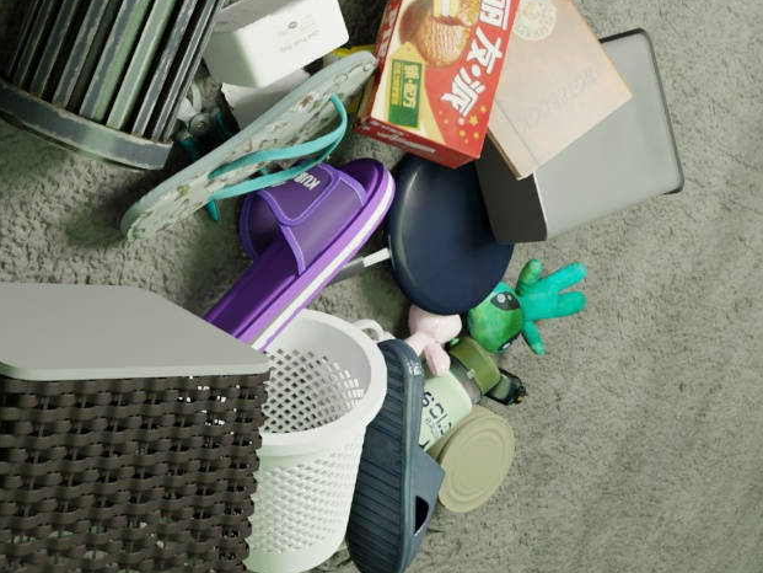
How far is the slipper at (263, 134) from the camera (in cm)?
98.9
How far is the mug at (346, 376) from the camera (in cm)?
118.6
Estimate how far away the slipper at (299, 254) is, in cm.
103.4
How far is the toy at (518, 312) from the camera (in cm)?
133.7
